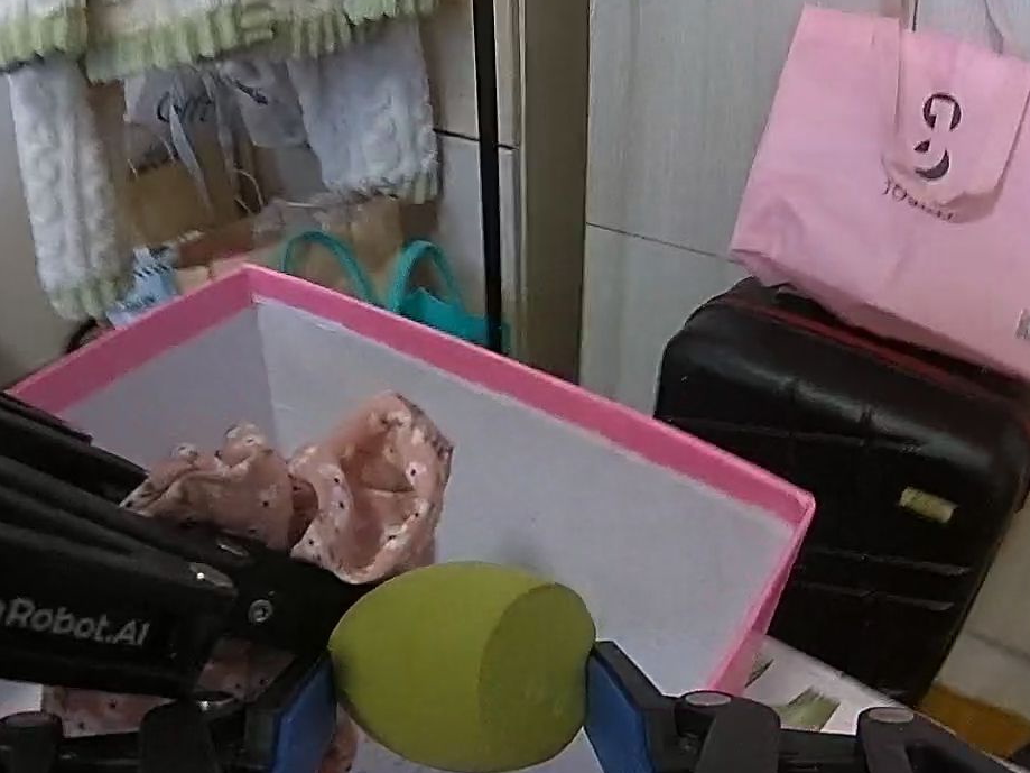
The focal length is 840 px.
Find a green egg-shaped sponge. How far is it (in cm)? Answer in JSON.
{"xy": [455, 661], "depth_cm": 11.8}
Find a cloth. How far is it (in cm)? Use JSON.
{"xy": [318, 514], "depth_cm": 16.5}
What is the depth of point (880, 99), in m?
0.594
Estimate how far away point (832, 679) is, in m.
0.272
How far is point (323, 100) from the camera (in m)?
1.089
